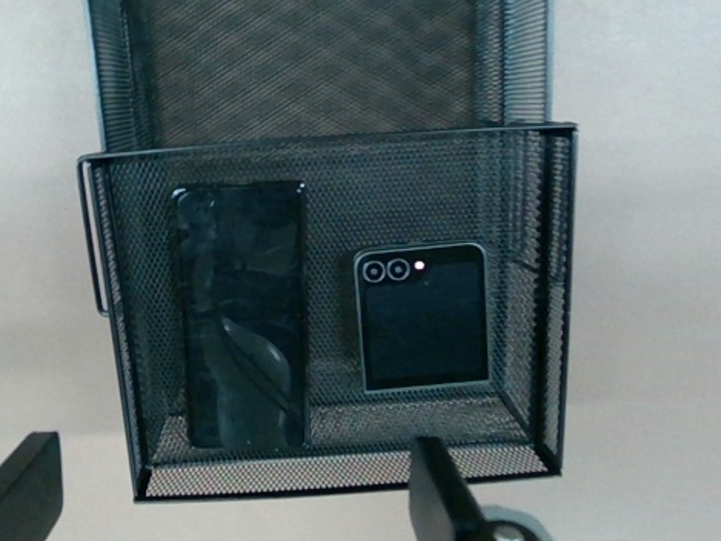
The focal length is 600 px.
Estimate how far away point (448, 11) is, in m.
0.428
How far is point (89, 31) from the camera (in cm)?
30.5
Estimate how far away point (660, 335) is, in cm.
48.3
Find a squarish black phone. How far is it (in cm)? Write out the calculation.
Pixel: (423, 315)
Endpoints: (418, 246), (428, 385)
Size in pixels = sqrt((428 - 418)^2 + (385 - 246)^2) = 139 px
Actual size ≈ 8.2 cm
Depth = focal length * actual size / size in pixels = 600 * 8.2 / 139 = 35.4 cm
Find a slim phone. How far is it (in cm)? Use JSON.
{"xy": [239, 332], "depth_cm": 33.9}
